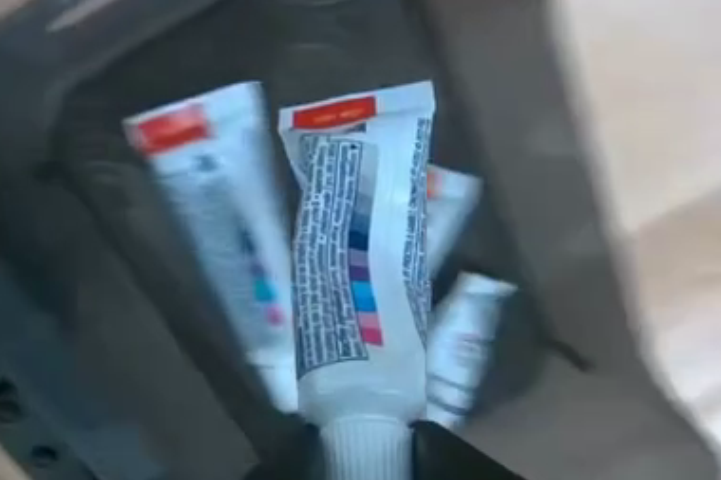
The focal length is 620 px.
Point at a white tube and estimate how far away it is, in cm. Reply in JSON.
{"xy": [357, 137], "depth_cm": 12.6}
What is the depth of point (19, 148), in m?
0.18
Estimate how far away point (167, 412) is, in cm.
22.7
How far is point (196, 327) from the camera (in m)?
0.21
